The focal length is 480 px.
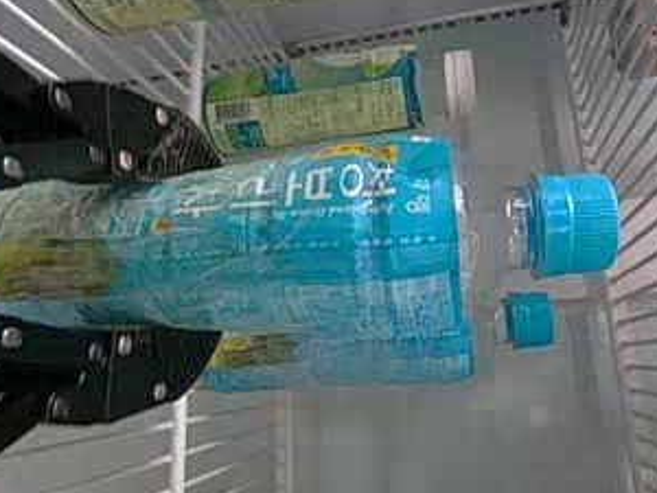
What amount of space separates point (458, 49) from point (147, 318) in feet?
1.405

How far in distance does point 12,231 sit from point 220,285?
0.077m

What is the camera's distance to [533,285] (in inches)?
15.69

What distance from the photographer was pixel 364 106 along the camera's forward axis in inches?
11.76

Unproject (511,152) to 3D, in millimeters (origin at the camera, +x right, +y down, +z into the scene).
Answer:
(177, -91, 446)

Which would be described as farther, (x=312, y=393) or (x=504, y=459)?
(x=312, y=393)

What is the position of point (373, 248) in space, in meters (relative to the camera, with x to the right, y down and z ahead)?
(0.011, 0.001, 0.111)

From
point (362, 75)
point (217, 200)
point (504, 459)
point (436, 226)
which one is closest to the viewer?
point (436, 226)

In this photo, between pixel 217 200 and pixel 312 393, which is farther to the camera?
pixel 312 393

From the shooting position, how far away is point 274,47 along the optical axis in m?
0.488

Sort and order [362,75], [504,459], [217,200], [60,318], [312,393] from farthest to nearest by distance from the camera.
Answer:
[312,393], [504,459], [362,75], [60,318], [217,200]

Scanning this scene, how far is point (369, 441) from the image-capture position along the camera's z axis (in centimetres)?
42.2

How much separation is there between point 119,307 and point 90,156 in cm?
4.7

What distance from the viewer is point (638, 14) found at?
265 mm

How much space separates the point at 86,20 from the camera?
23.1 centimetres

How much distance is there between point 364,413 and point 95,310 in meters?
0.323

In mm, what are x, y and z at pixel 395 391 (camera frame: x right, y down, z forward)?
(61, 131, 426)

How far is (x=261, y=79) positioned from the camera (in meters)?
0.319

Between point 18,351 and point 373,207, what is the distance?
86 millimetres

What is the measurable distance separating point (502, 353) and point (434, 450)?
10.3cm

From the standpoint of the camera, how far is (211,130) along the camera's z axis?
329mm

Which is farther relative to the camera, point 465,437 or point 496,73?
point 496,73

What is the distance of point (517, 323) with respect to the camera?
24.1 centimetres
